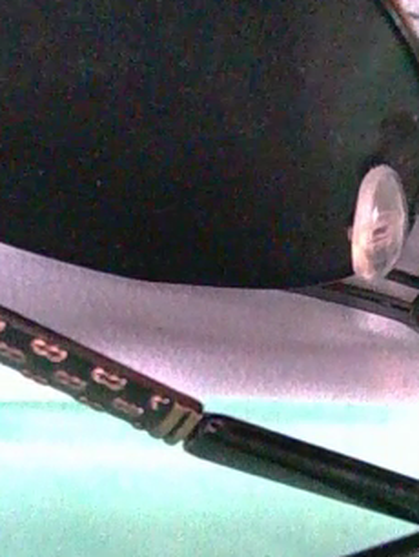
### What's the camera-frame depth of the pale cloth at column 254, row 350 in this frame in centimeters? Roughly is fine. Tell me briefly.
Estimated at 10 centimetres.

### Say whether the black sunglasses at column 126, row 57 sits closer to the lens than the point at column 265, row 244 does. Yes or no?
yes

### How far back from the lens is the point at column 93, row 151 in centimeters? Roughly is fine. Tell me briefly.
That's 8 centimetres.

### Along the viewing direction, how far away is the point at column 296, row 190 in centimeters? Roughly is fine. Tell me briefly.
It's about 9 centimetres away.

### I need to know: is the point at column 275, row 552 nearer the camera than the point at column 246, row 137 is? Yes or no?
no

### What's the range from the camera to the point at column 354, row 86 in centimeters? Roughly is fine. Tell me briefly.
Roughly 8 centimetres.

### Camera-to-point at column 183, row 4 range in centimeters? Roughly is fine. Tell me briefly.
It's roughly 7 centimetres from the lens.

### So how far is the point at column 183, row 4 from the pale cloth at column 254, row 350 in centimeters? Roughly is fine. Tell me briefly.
Around 5 centimetres.

